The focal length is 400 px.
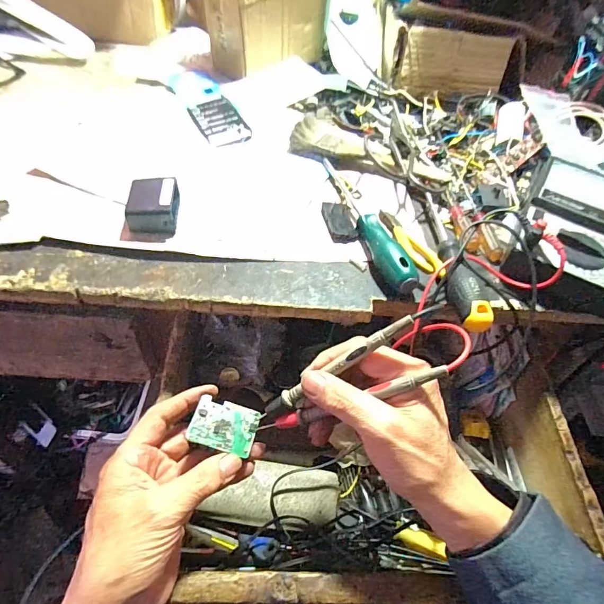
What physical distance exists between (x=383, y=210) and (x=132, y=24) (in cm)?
47.8

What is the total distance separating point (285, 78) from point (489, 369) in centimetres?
47.0

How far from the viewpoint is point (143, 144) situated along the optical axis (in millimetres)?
459

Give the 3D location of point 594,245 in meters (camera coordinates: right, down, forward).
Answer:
(0.267, -0.052, 0.364)

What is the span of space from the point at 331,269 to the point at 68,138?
347mm

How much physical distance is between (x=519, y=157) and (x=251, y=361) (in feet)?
1.32

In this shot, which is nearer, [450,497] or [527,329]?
[450,497]

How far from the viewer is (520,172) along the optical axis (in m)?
0.49

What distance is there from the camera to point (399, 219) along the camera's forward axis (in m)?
0.42

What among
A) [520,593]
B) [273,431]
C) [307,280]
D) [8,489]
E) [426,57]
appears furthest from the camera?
[8,489]

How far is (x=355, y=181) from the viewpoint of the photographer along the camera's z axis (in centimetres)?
45.8

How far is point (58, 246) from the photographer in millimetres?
355

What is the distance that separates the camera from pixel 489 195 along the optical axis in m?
0.45

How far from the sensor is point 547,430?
1.294 feet

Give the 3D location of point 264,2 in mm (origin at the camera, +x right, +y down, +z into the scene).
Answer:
(-46, -370, 493)

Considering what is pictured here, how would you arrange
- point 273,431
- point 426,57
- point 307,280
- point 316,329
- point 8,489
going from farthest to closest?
1. point 8,489
2. point 426,57
3. point 316,329
4. point 273,431
5. point 307,280

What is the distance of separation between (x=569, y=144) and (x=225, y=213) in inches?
16.67

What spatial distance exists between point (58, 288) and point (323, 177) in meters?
0.29

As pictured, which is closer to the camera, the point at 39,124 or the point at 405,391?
the point at 405,391

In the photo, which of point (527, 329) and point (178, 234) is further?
point (527, 329)

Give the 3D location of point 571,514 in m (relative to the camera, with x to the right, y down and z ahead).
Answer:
(0.243, 0.191, 0.359)

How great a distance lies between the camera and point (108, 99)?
0.52 m

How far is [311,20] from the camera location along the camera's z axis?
552 mm
